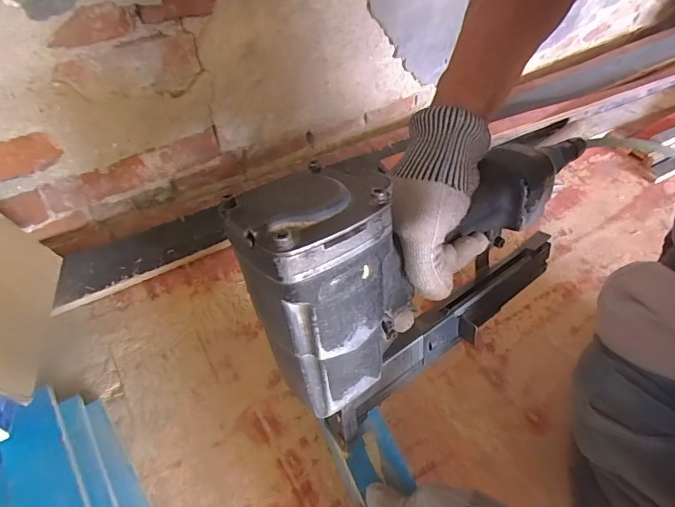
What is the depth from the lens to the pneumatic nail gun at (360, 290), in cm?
33.8
